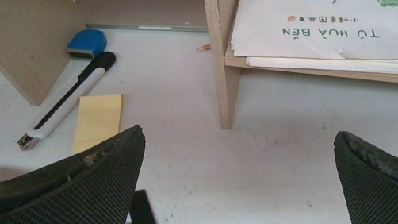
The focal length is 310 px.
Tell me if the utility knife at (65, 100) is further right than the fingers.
Nope

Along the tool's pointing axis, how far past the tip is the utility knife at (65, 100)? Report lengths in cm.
16.8 cm

